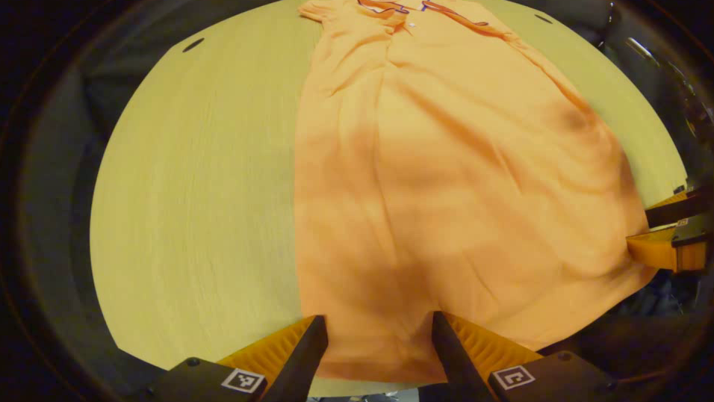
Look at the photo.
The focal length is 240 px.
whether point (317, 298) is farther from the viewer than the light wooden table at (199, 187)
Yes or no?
No.
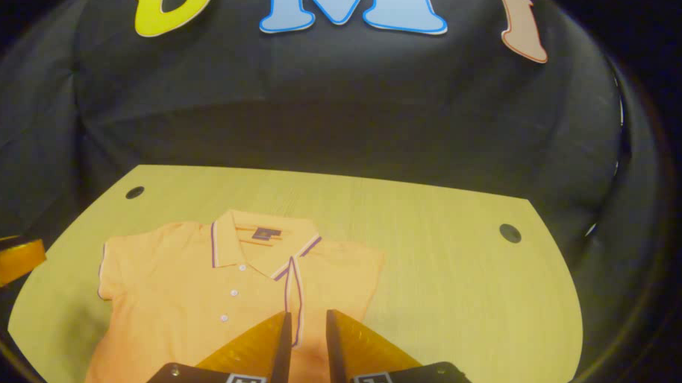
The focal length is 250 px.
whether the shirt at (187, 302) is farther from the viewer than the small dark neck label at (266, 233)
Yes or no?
No.
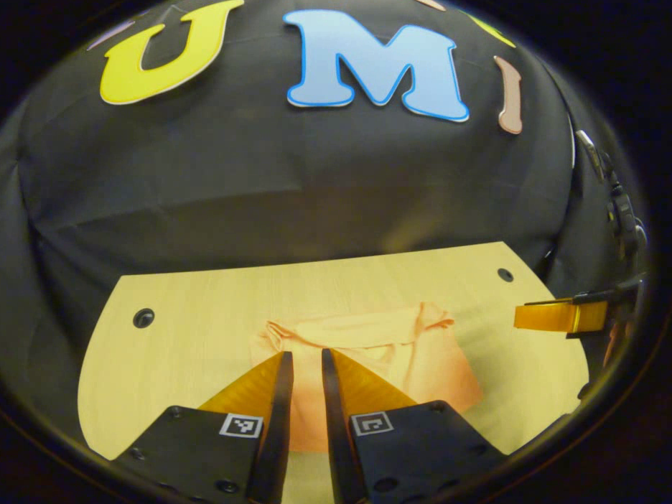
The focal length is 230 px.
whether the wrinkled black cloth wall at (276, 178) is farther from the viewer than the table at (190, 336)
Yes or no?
Yes.
